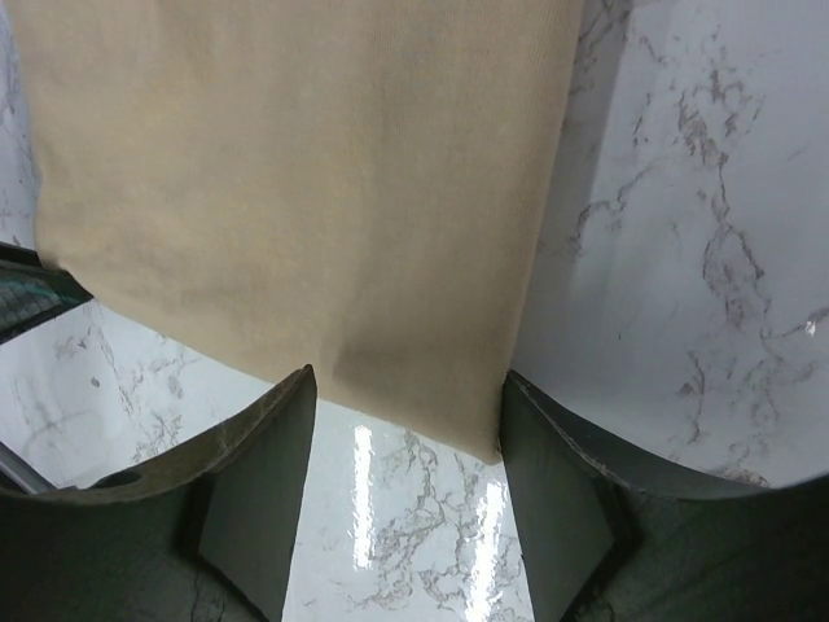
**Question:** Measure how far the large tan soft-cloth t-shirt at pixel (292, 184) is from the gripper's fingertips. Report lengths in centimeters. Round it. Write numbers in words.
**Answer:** seven centimetres

